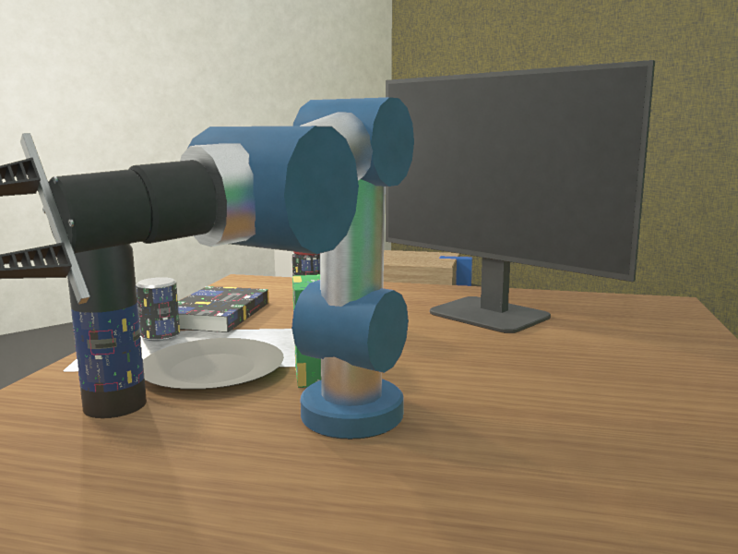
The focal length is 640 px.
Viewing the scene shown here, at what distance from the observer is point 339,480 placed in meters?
0.742

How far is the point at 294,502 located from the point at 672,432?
511 millimetres

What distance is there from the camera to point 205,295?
1431mm

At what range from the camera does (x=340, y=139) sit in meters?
0.562

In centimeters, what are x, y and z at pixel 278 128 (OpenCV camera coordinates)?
(-7.7, -12.5, 54.2)

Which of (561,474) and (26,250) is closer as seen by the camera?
(26,250)

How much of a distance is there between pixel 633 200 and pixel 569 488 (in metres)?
0.595

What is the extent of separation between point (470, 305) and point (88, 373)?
823 millimetres

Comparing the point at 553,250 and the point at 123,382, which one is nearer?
the point at 123,382

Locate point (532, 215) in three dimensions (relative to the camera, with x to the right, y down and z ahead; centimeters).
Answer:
(32.4, -12.1, 126.8)

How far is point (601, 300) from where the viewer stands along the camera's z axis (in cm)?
150.2

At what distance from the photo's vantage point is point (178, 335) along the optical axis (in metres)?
1.263

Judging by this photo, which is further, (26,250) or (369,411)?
(369,411)

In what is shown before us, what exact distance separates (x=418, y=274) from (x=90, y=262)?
2.185 m

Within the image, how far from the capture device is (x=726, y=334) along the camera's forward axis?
1251 millimetres

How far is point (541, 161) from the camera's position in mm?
1235

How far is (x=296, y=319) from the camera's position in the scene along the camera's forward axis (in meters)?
0.856
